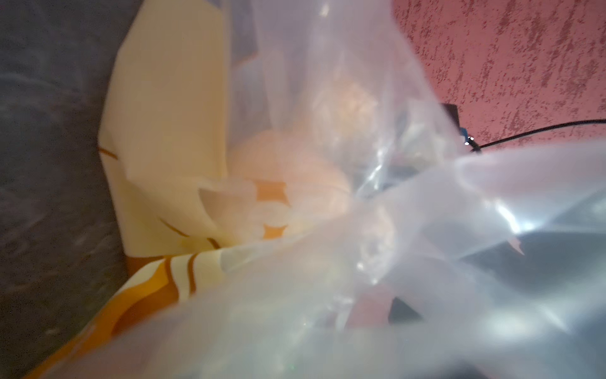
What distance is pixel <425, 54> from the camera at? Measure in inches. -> ~16.5 inches
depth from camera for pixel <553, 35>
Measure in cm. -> ~34.6 centimetres
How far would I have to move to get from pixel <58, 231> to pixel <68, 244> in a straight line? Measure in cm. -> ~0.5 centimetres
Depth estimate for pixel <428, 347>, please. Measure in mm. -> ~68 millimetres
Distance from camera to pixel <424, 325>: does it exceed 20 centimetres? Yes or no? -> no
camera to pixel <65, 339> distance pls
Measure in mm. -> ~72 millimetres
